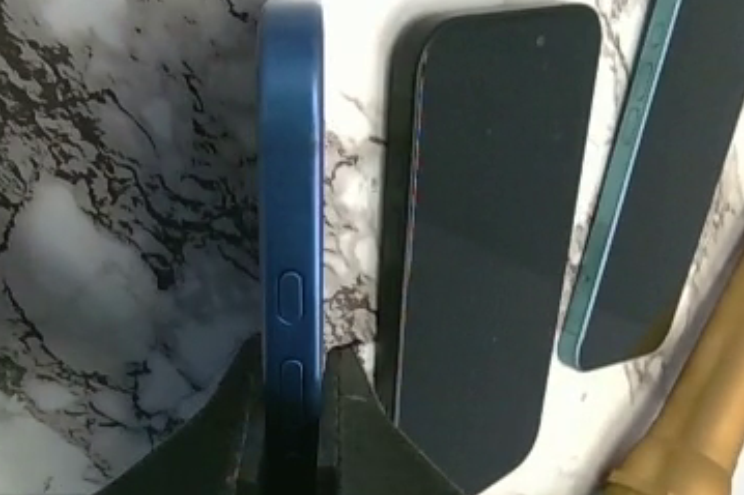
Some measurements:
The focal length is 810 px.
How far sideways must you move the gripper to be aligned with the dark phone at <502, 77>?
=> Right 4.5 centimetres
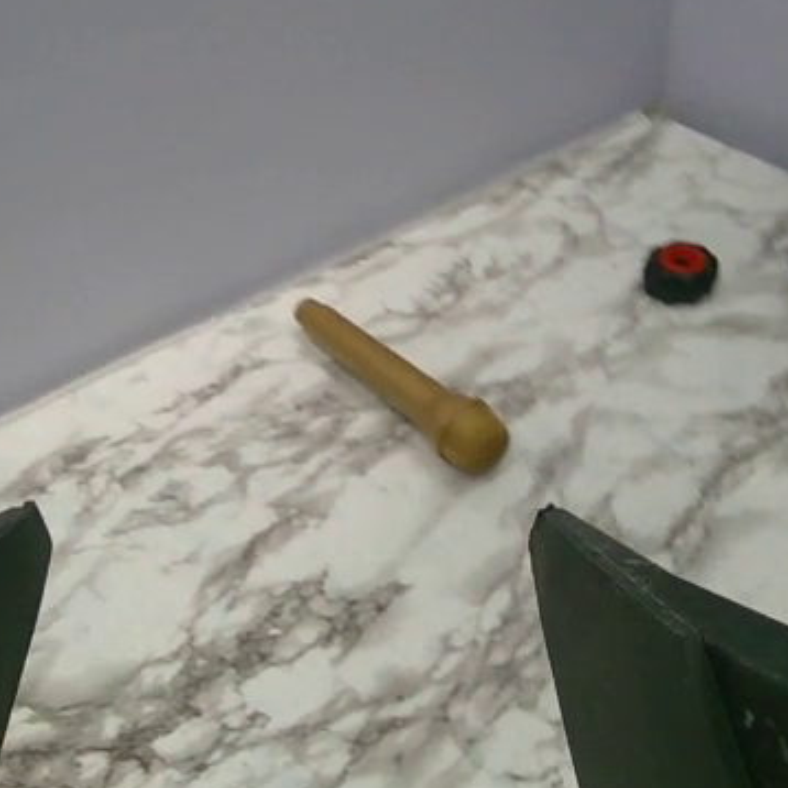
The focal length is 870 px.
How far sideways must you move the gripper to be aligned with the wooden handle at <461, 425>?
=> Right 10.0 centimetres
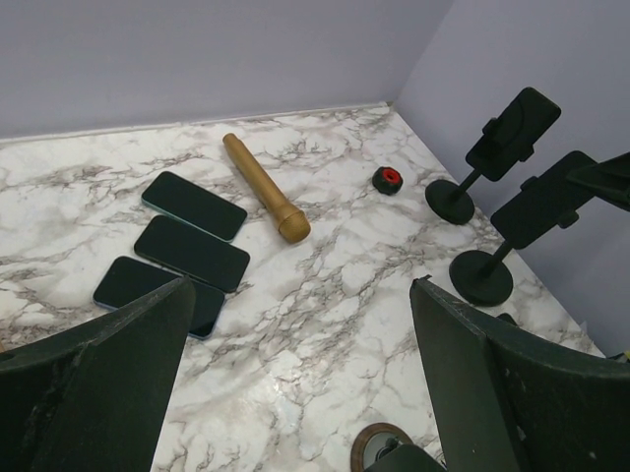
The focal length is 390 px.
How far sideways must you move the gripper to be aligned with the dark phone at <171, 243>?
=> Left 19.3 centimetres
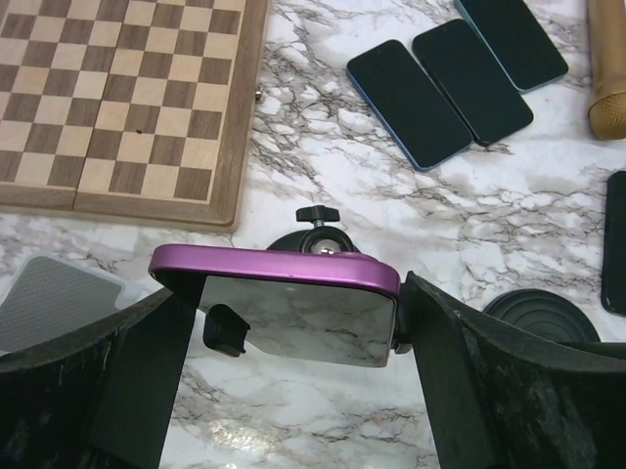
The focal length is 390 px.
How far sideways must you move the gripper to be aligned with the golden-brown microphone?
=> Right 29.9 centimetres
